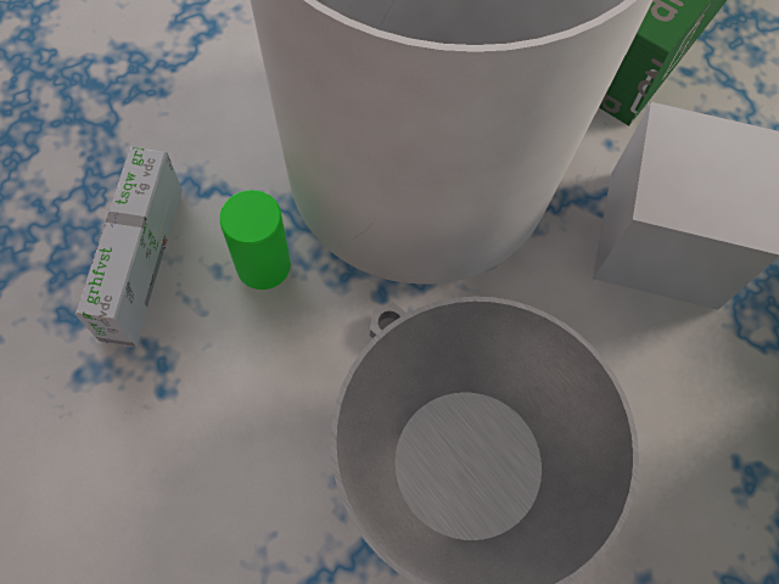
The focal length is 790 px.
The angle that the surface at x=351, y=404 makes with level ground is 71 degrees.
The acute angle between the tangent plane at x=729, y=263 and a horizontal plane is 90 degrees.
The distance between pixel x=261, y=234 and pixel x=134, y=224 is 6 centimeters.
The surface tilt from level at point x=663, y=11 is 0 degrees.
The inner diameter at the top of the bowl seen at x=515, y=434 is 10 centimeters.
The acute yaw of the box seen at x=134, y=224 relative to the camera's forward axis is 4 degrees.
